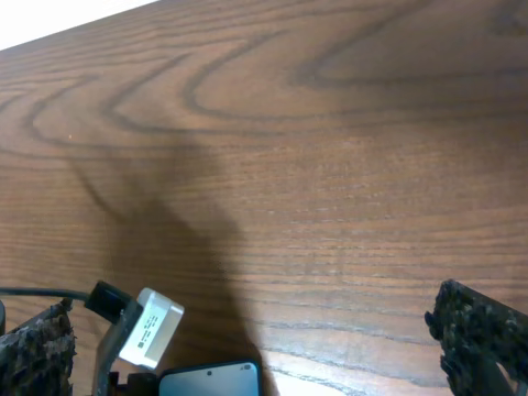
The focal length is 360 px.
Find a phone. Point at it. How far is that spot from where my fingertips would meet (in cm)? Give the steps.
Where the fingertips would meet: at (240, 327), depth: about 9.5 cm
Phone: at (230, 378), depth: about 26.0 cm
Ahead = object depth - fingertip depth = 26.0 - 9.5 = 16.5 cm
Right of the fingertips: about -0.8 cm
Down from the fingertips: about 9.9 cm
Straight-line distance = sqrt(ahead^2 + right^2 + down^2) = sqrt(16.5^2 + (-0.8)^2 + 9.9^2) = 19.3 cm
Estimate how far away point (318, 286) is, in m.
0.261
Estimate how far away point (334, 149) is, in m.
0.268
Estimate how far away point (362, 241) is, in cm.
25.4
